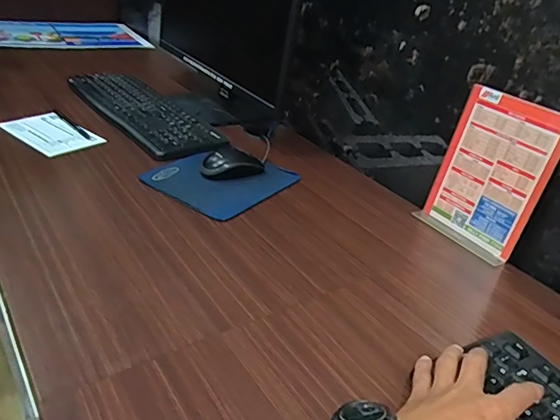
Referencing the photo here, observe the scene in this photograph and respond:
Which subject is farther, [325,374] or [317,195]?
[317,195]

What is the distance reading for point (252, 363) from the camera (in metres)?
0.470

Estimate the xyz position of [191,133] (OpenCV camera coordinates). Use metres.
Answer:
(-0.164, -0.142, 0.895)

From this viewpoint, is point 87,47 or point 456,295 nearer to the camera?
point 456,295

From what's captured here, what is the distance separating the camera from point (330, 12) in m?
0.912

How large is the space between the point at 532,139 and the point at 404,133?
0.741 ft

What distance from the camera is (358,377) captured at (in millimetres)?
473

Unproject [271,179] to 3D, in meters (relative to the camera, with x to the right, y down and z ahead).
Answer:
(-0.014, -0.050, 0.798)

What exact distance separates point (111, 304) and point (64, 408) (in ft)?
0.415

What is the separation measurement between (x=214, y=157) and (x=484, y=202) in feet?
1.363

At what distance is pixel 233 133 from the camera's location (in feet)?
3.168

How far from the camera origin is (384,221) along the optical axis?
2.544 feet

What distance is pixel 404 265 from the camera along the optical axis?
2.169 ft

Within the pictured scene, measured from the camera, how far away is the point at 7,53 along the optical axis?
53.44 inches

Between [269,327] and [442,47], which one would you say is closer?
[269,327]

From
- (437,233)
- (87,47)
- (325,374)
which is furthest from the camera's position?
(87,47)

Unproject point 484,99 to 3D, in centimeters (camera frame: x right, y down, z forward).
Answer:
(29.1, -15.8, 69.8)

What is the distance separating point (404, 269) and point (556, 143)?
25.1 centimetres

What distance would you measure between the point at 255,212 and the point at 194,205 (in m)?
0.091

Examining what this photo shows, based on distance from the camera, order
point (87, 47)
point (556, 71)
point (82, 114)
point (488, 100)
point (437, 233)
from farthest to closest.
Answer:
1. point (87, 47)
2. point (82, 114)
3. point (437, 233)
4. point (488, 100)
5. point (556, 71)

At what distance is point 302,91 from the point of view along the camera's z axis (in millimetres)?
1032

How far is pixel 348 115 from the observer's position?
3.091ft

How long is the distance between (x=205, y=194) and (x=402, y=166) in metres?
0.350
